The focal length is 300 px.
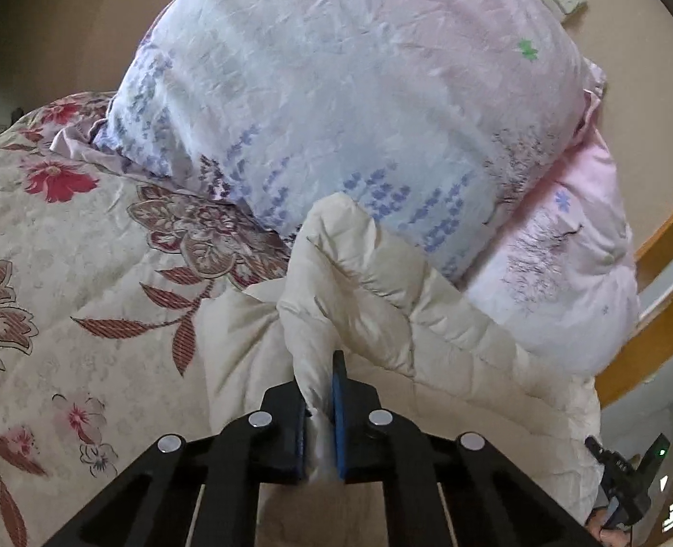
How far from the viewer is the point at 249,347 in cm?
13.7

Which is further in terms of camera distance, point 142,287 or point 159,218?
point 159,218

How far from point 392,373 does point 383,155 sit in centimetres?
14.9

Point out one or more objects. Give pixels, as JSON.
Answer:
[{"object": "floral bedspread", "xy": [35, 272]}, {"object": "cream quilted puffer jacket", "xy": [419, 329]}, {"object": "pink pillow", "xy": [577, 262]}]

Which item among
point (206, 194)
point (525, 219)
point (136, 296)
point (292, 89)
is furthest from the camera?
point (525, 219)

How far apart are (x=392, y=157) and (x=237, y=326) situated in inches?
6.17

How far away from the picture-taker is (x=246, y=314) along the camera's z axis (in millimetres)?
149

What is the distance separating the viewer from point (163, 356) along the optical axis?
0.132 meters

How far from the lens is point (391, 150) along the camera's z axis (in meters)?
0.201

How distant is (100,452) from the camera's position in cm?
8.0

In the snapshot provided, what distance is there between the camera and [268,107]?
0.178 m

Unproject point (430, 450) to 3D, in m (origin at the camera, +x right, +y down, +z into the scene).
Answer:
(0.025, 0.045, 0.063)

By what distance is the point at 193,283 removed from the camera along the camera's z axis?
0.568 ft

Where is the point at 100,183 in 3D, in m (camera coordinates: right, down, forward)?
(-0.182, -0.073, 0.167)

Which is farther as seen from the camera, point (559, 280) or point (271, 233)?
point (559, 280)

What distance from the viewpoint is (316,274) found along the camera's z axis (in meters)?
0.147

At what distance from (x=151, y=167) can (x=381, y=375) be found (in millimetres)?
231

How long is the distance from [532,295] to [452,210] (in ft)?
0.526
